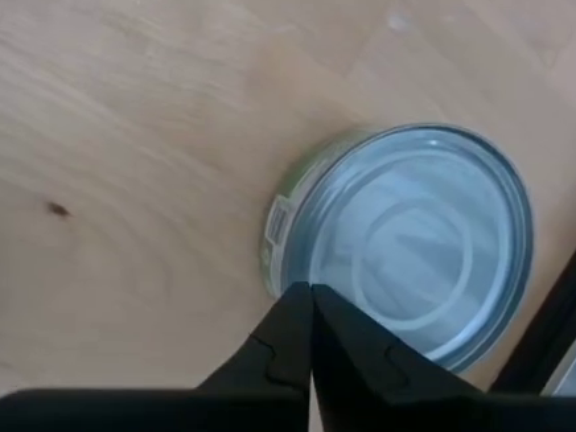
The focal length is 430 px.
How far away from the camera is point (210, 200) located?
0.462ft

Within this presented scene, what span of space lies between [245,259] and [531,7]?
14.3cm

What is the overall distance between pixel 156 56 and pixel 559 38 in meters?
0.15

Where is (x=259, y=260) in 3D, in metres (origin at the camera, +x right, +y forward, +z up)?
(-0.010, 0.150, -0.016)

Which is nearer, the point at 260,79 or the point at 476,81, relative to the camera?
the point at 260,79

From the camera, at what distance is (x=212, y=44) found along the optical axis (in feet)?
0.43

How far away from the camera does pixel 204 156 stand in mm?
138

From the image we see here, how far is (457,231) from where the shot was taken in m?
0.16

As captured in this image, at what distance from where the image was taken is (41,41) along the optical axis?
0.388 feet

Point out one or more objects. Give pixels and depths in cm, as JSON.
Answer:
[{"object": "silver-topped can", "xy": [410, 243], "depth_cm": 15.6}]

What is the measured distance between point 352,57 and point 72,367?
140 millimetres

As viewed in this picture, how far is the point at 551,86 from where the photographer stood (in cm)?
17.4

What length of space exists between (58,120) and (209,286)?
7.0 centimetres

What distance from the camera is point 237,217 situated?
0.475 feet

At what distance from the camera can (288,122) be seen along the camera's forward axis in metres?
0.14

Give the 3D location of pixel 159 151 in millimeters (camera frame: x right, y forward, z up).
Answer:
(-41, 133, 20)

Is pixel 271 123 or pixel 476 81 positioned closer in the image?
pixel 271 123
